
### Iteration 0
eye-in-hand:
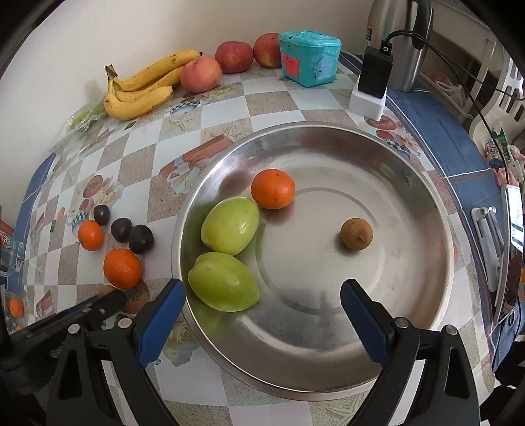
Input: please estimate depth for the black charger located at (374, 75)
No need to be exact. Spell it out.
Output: Seventeen centimetres
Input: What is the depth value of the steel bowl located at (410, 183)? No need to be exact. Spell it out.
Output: Fifteen centimetres
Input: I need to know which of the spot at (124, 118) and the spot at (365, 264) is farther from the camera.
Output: The spot at (124, 118)

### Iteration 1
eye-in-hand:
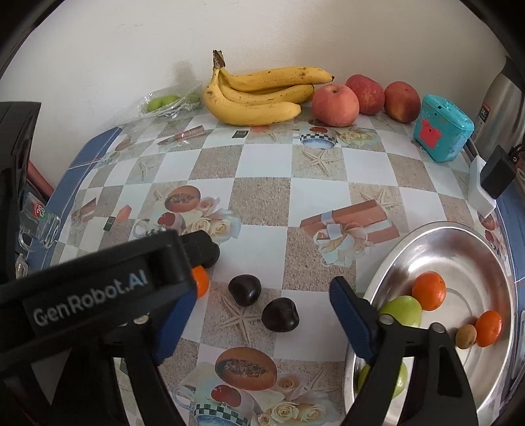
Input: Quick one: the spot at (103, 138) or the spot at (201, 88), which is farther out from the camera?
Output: The spot at (103, 138)
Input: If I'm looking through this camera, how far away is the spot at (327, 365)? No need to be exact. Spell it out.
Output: Thirteen centimetres
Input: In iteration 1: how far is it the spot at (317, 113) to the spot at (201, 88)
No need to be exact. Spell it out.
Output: Twenty-five centimetres

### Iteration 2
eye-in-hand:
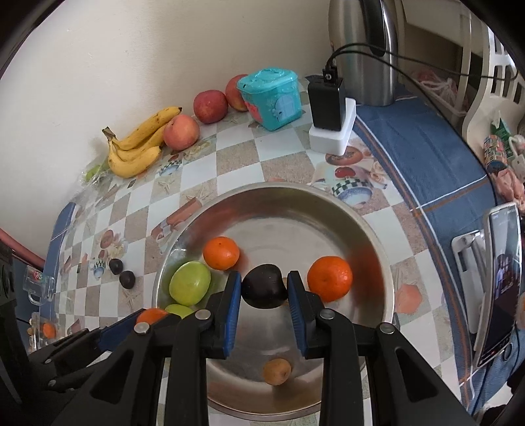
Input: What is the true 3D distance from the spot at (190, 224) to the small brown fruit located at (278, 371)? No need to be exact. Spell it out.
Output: Eighteen centimetres
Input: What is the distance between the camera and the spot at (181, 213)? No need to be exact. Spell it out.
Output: Twenty-seven centimetres

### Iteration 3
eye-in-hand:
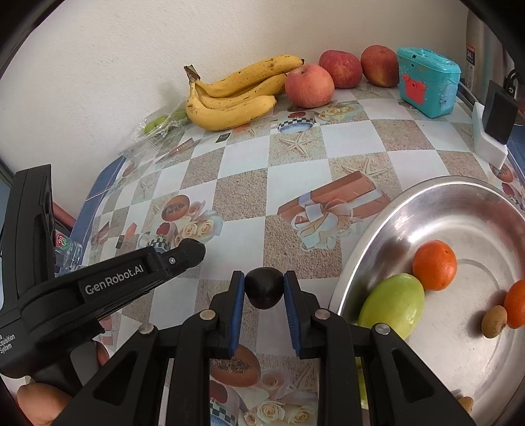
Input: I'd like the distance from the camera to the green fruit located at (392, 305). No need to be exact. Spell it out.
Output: Nine centimetres
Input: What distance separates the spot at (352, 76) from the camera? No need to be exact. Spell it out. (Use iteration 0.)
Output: Twenty-seven centimetres
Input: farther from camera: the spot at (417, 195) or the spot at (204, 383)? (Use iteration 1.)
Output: The spot at (417, 195)
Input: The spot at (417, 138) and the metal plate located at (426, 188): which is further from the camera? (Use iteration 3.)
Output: The spot at (417, 138)
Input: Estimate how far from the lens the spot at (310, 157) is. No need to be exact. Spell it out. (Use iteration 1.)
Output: Twenty-four centimetres
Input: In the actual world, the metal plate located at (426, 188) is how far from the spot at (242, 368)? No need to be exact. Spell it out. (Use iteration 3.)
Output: Twenty centimetres
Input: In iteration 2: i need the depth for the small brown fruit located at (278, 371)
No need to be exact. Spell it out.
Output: Fourteen centimetres
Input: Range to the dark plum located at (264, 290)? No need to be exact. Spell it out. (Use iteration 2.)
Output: Twelve centimetres
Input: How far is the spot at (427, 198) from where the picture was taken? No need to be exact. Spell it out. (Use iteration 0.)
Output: Fourteen centimetres
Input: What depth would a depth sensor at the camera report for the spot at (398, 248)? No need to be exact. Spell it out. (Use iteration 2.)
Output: Seventeen centimetres
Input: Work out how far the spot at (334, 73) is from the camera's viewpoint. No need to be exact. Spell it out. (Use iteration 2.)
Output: Sixteen centimetres
